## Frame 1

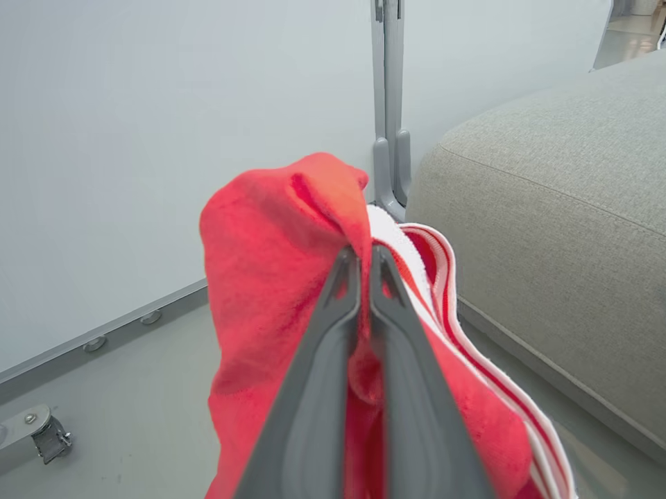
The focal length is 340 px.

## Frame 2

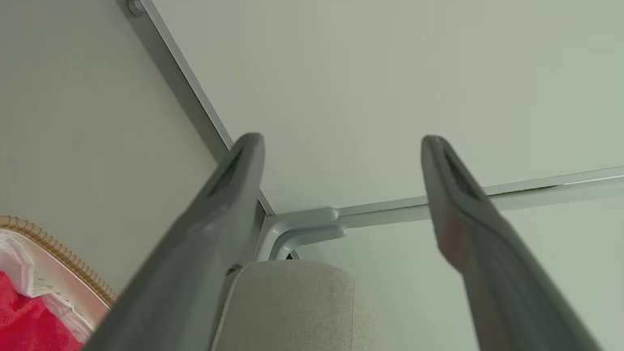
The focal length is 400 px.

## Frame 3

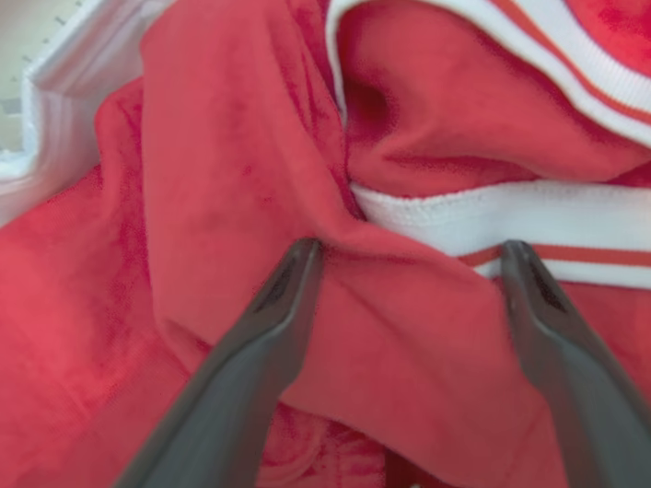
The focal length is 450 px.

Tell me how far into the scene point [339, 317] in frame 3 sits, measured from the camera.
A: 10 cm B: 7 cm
A
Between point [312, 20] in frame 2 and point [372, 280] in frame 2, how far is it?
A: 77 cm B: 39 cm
A
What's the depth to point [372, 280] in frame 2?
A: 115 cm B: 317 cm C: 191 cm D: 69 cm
A
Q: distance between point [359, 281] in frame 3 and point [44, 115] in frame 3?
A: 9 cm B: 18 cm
A
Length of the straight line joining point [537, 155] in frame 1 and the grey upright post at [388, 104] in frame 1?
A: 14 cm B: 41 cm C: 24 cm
B
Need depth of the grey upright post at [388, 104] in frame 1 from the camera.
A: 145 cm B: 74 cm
B
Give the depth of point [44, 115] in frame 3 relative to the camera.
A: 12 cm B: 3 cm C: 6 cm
A
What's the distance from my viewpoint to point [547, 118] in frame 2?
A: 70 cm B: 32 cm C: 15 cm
A
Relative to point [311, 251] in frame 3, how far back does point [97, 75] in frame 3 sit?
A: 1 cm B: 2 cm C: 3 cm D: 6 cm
C
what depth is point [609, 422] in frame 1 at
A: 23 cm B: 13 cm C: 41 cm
C
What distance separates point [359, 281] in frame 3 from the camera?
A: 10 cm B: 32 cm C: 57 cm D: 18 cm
A
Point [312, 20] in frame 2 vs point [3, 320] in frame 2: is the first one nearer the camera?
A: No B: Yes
A
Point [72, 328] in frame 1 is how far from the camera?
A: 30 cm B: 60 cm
B
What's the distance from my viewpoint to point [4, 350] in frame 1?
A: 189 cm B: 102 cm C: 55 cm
C
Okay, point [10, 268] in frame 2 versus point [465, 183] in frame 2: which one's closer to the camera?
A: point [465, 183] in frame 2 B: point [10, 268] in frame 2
A
